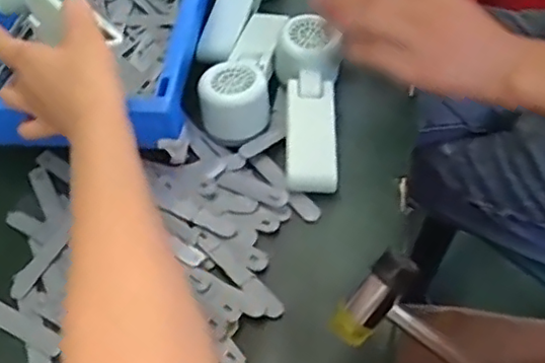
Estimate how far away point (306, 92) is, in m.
0.510
